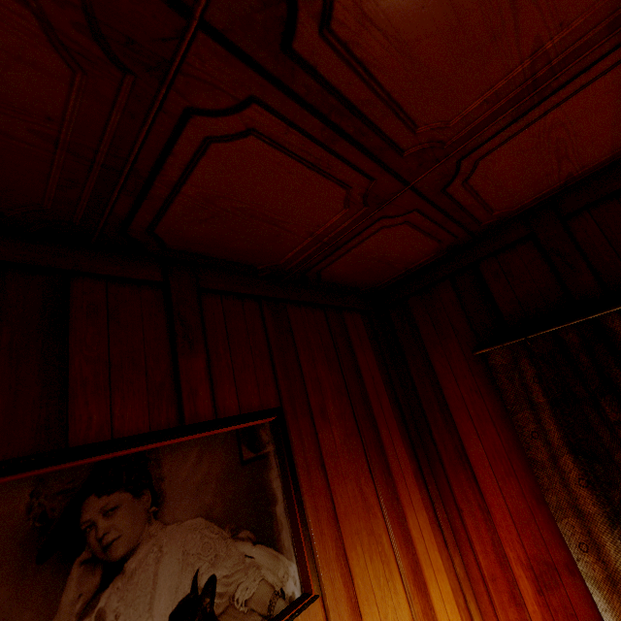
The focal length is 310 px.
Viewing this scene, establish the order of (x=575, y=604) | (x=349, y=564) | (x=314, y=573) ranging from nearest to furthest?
1. (x=314, y=573)
2. (x=349, y=564)
3. (x=575, y=604)

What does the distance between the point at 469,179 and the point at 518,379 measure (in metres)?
0.97

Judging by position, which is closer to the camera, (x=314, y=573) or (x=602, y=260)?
(x=314, y=573)

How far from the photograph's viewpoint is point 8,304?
32.4 inches

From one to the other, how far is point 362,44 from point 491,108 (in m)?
0.49

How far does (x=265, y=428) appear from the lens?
3.89 ft

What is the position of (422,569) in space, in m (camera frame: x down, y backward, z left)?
(1.23, -1.47, -0.53)

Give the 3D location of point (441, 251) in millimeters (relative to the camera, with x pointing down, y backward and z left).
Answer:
(-340, -1797, -755)

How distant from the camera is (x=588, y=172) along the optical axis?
139 centimetres

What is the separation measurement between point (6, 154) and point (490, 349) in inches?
74.7

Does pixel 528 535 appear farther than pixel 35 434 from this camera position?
Yes

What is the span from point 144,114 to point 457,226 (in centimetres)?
141

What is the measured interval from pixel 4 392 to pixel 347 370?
53.2 inches

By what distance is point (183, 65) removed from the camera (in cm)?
63

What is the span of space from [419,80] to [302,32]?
332mm

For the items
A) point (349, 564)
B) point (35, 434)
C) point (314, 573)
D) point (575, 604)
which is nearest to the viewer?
point (35, 434)

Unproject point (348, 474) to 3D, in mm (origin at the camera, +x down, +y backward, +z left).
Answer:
(740, -1396, -172)

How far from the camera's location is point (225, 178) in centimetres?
91

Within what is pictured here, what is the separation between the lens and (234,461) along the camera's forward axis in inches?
41.4

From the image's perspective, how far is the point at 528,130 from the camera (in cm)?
105

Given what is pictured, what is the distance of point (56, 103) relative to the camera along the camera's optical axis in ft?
2.07

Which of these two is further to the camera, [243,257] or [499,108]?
[243,257]

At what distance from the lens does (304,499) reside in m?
1.19
